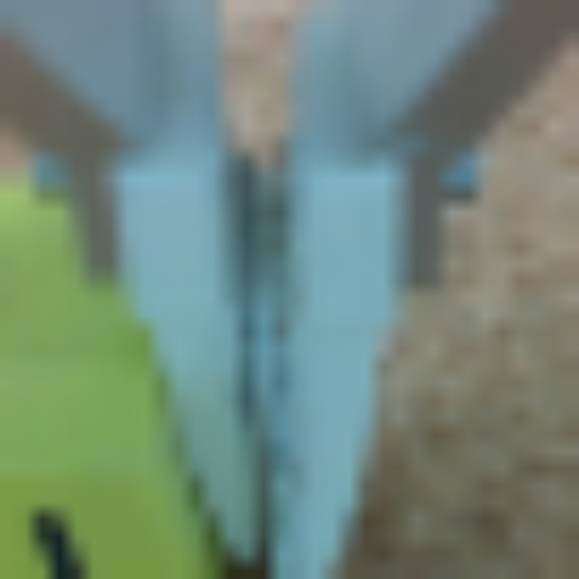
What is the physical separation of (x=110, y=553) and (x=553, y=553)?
4.5 cm

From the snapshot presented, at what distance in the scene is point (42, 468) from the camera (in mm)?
165

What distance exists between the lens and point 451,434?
191 mm

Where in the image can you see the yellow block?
(42,451)

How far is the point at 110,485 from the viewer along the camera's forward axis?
0.167 metres

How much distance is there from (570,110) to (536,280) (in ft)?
0.090

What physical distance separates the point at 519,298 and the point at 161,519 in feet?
0.174

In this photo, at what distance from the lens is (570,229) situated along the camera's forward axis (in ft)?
0.682

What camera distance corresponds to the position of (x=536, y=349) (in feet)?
0.648

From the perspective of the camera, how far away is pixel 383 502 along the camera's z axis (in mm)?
186

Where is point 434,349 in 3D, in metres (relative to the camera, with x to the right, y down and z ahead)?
(0.016, 0.007, 0.199)

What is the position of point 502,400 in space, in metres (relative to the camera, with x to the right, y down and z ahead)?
(0.023, 0.012, 0.193)

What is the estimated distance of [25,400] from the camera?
169 mm

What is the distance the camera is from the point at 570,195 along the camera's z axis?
0.694ft
